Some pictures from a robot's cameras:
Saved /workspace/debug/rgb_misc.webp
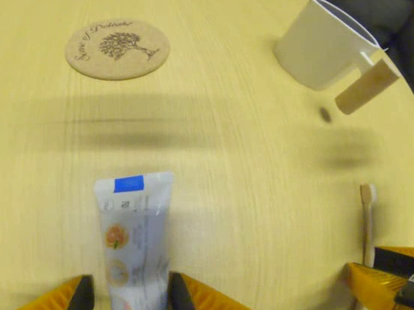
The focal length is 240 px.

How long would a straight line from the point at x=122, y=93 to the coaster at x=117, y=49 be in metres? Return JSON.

{"value_m": 0.056}

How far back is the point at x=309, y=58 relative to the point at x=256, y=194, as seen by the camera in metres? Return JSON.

{"value_m": 0.037}

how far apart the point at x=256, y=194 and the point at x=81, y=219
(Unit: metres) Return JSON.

{"value_m": 0.121}

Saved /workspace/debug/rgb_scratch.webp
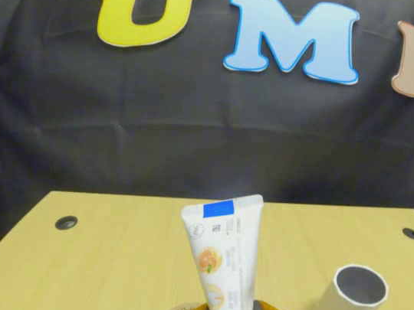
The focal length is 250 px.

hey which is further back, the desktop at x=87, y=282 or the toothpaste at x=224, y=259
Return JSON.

{"value": "desktop"}

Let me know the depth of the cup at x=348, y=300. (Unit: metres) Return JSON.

{"value_m": 0.189}

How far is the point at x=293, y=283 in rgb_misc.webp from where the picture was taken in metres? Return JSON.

{"value_m": 0.154}

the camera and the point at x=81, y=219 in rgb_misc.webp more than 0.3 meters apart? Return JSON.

{"value": false}

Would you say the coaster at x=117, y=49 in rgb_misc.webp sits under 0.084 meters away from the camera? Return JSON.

{"value": false}

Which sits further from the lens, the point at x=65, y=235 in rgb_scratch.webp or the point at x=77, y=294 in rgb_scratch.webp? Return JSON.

{"value": "point at x=65, y=235 in rgb_scratch.webp"}

